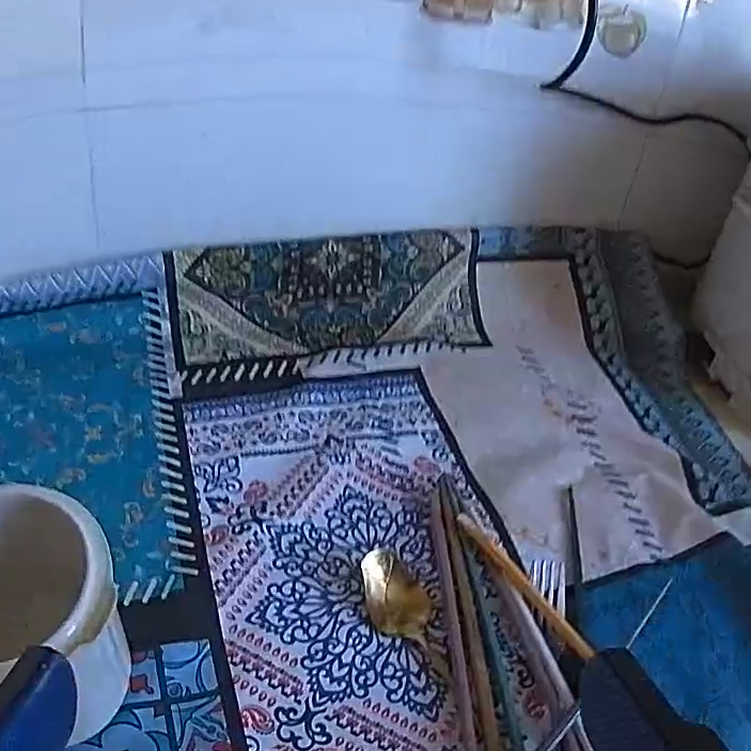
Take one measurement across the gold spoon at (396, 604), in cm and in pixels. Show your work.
Physical size ≈ 6.7 cm
Edges: (361, 560), (442, 661)
Apparent size = √((442 - 361)² + (661 - 560)²) = 129 px
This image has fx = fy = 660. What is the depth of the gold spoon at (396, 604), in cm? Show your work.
Depth = focal length · physical size / apparent size = 660 · 6.7 / 129 = 34.3 cm
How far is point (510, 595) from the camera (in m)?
0.340
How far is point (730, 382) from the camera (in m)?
0.477
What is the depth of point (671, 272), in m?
0.540
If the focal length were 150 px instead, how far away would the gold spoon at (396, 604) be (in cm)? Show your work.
Depth = focal length · physical size / apparent size = 150 · 6.7 / 129 = 7.8 cm
